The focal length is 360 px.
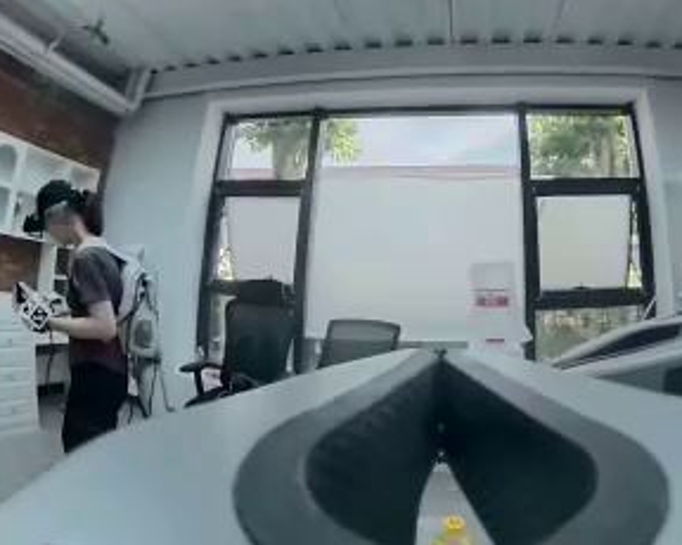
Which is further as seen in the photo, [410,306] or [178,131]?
[178,131]

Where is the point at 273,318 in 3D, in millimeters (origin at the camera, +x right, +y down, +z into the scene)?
(-453, 314, 2529)

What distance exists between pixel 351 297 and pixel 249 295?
0.747 m

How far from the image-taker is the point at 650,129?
1804mm

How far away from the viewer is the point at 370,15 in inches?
77.35

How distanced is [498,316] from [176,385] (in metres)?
2.527

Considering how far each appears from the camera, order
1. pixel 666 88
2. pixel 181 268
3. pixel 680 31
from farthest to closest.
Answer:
pixel 181 268, pixel 666 88, pixel 680 31

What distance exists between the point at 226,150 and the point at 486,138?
2.326 m

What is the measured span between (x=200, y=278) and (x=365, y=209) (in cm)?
153.8

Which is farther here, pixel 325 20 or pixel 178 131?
pixel 178 131

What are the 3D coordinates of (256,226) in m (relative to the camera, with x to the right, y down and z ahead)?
(-0.725, -0.377, 3.128)

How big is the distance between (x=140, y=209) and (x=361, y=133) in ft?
6.811

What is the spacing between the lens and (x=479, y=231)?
251.6 centimetres

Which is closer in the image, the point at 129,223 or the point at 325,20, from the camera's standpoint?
the point at 325,20

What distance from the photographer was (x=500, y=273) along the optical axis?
1941mm

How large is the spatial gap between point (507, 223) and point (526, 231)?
0.501 ft

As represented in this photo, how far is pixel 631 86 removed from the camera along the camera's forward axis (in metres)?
1.791

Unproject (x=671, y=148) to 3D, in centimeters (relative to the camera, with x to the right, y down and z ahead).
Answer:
(230.6, -75.5, 172.8)

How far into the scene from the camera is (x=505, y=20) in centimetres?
176.5

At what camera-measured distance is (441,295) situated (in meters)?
2.614

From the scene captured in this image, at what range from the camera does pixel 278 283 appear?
100.29 inches

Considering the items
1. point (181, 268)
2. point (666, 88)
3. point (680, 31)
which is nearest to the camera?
point (680, 31)

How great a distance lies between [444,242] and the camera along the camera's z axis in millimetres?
2602
